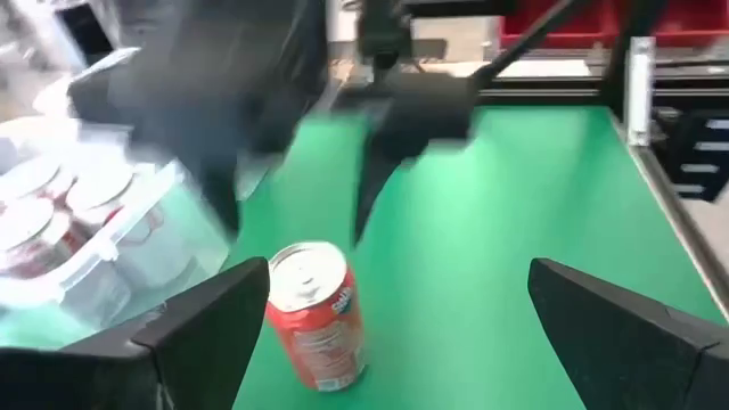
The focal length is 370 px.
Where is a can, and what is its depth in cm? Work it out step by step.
Pixel: (317, 313)
Edge pixels: (269, 324), (359, 310)
Size in the image = √((359 - 269)² + (324 - 310)²) = 91 px
Physical size ≈ 6.0 cm
Distance = focal length · physical size / size in the image = 370 · 6.0 / 91 = 24.4 cm
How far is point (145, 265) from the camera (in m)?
0.311
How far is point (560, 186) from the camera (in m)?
0.454
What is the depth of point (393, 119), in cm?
17.8
